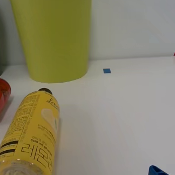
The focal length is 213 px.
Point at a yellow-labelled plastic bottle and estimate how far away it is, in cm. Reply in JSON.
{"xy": [31, 142], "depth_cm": 21.7}
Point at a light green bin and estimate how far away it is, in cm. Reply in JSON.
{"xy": [52, 25], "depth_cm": 44.8}
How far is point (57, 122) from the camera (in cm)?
29.8
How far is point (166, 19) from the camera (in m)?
0.599
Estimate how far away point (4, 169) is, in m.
0.201
